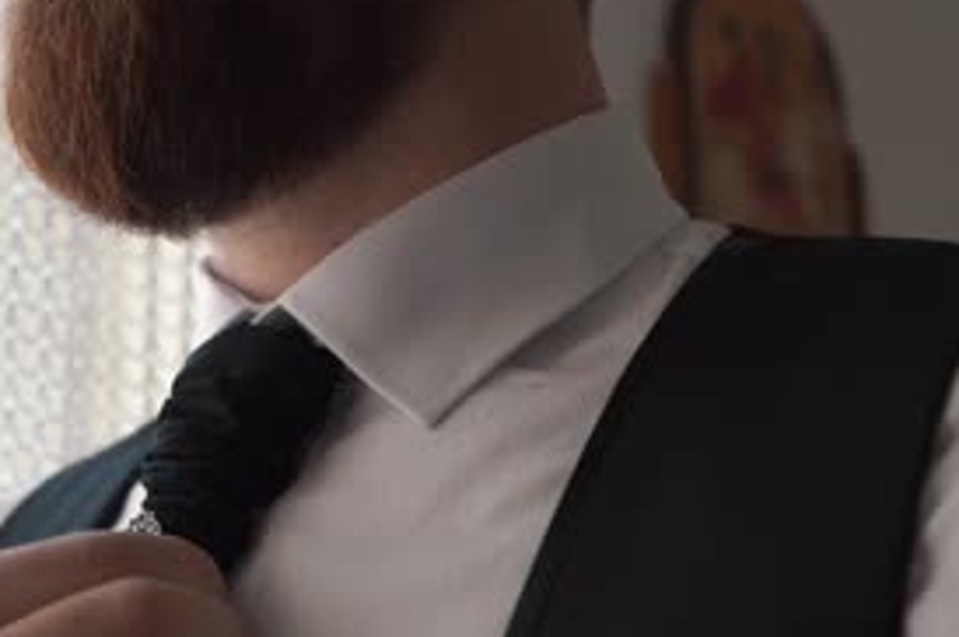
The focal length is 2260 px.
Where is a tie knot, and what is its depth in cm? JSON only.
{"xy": [236, 432], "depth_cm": 52.9}
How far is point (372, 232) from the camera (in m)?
0.545
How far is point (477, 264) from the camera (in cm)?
54.1
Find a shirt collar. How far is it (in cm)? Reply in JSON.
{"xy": [477, 264], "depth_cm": 54.1}
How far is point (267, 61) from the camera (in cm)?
53.4
